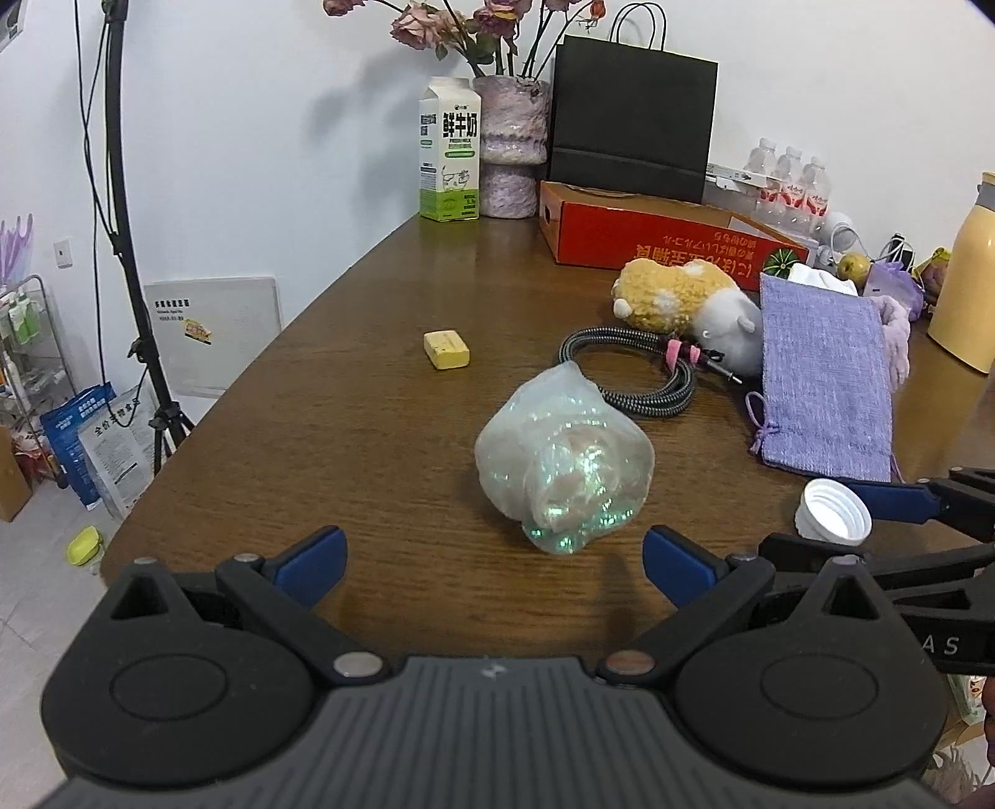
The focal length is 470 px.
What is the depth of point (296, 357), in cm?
29.4
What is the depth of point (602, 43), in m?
0.54
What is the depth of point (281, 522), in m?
0.18
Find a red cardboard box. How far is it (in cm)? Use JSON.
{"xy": [589, 228], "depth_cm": 46.7}
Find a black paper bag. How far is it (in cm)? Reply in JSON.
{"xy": [630, 111], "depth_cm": 59.4}
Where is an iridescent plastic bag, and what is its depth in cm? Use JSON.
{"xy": [564, 465], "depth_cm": 14.6}
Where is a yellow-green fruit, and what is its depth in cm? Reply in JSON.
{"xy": [855, 265], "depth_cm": 61.2}
